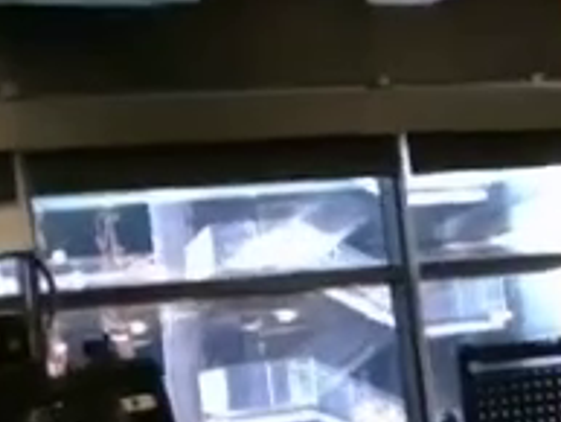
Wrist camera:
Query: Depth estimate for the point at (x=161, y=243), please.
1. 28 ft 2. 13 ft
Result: 2
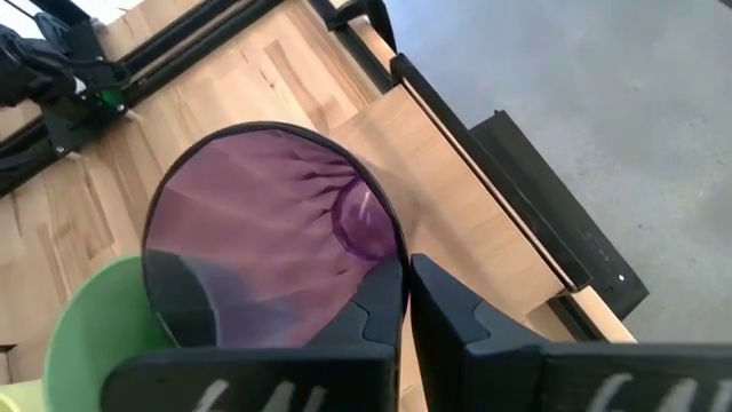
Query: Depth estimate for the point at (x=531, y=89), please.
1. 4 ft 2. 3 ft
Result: 1
